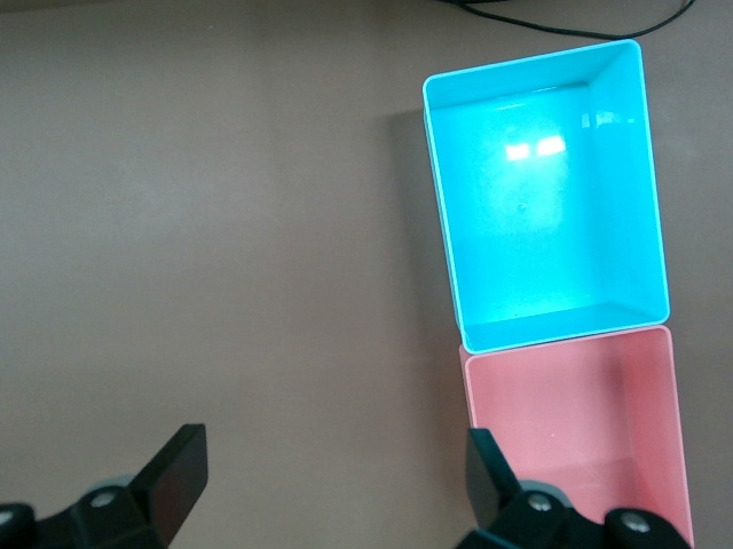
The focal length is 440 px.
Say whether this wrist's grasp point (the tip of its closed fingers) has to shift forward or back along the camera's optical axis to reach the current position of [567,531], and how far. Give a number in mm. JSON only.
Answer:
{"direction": "back", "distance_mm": 65}

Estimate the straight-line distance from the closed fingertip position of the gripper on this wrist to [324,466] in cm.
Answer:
52.2

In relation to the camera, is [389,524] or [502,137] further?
[389,524]

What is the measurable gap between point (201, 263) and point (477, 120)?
426 millimetres

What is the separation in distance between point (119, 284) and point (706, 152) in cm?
82.2

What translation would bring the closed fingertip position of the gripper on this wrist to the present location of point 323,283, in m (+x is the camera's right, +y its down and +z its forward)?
(-0.053, -0.050, 0.451)

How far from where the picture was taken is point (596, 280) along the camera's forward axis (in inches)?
23.84

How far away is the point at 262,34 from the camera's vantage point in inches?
23.18

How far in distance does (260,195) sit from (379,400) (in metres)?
0.332

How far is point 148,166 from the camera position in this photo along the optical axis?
608 mm

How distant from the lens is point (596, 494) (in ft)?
2.066

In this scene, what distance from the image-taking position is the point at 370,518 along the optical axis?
0.642m

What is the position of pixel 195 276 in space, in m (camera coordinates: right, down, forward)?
(-0.244, 0.000, 0.619)

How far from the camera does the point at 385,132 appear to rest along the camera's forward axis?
1.953 feet

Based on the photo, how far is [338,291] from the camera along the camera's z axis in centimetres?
61.5

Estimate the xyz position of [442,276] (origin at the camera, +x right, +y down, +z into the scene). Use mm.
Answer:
(100, 0, 610)

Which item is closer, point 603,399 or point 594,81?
point 594,81

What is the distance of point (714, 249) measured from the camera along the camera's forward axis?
595 millimetres

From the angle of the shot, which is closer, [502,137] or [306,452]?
[502,137]

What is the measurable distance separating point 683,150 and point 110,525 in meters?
0.717

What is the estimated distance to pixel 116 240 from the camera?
61.8 centimetres

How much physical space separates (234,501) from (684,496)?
0.594 metres

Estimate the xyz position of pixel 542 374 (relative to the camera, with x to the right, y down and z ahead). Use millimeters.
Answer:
(241, 137, 617)

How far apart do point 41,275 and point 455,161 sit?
0.603 m

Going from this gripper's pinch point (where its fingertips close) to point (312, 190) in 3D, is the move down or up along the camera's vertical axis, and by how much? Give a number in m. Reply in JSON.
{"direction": "up", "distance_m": 0.177}
